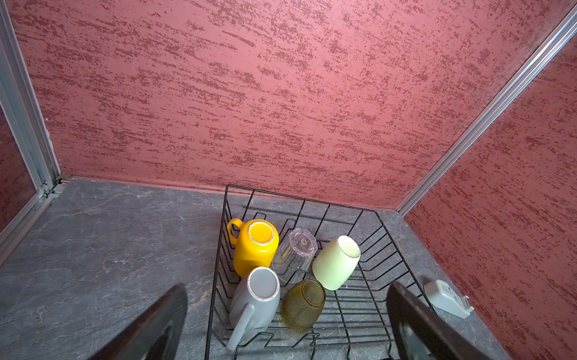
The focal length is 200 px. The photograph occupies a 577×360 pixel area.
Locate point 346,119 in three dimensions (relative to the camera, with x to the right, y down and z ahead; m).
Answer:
(0.169, -0.157, 0.575)

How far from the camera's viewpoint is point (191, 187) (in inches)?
23.14

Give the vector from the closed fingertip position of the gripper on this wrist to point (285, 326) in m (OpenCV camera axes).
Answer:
(-0.001, 0.227, 0.309)

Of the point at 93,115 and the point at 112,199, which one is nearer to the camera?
the point at 93,115

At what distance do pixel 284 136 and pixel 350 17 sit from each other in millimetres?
287

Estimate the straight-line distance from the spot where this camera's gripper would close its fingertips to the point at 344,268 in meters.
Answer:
0.382

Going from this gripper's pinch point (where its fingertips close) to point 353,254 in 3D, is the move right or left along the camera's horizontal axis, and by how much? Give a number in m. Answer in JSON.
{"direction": "right", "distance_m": 0.144}

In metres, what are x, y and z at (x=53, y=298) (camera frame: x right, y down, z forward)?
(-0.365, 0.177, 0.316)

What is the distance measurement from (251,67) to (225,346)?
49.8 centimetres

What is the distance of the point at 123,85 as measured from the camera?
0.408m

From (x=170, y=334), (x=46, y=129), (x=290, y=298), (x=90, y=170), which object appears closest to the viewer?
(x=170, y=334)

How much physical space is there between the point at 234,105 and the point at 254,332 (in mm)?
433

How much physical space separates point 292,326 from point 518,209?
76.1 cm

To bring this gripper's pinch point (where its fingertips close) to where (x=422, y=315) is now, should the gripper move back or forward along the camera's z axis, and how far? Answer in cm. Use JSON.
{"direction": "back", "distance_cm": 2.2}

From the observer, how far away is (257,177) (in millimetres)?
638

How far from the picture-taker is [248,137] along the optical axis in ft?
1.776

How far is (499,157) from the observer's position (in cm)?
67.1

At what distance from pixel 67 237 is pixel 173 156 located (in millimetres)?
246

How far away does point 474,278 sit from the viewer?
0.696 meters

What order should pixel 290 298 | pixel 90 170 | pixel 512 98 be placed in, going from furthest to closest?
pixel 512 98
pixel 90 170
pixel 290 298

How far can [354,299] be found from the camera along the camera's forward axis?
510mm

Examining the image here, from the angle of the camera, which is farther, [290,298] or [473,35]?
[473,35]

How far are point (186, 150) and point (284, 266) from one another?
366 mm

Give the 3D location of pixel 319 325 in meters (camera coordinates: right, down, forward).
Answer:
(0.071, 0.295, 0.432)

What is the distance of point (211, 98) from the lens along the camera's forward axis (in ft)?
1.512

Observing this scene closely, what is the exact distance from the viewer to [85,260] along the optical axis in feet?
1.202

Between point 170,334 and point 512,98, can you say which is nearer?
point 170,334
